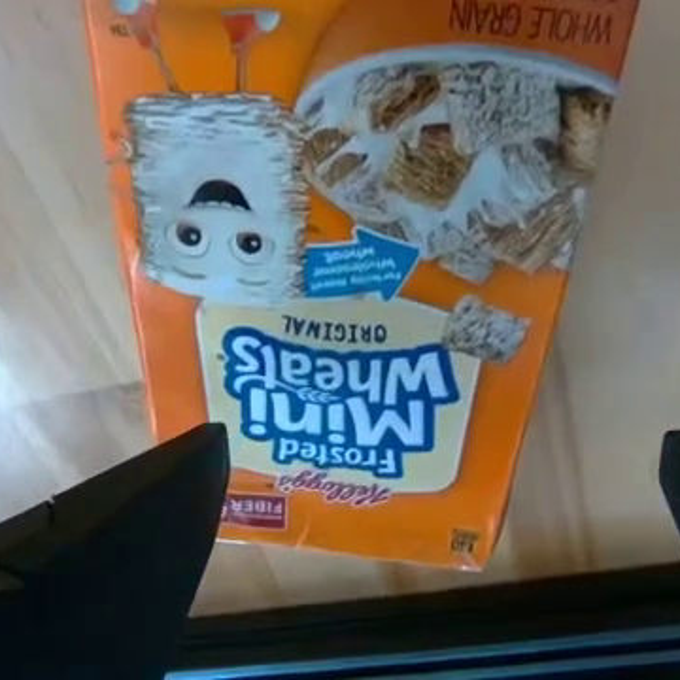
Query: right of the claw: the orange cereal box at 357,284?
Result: no
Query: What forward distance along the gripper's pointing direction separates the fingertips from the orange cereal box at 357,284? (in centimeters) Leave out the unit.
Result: 0.6
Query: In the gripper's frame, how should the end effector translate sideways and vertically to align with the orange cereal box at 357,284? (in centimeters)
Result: 1.6 left; 2.9 up
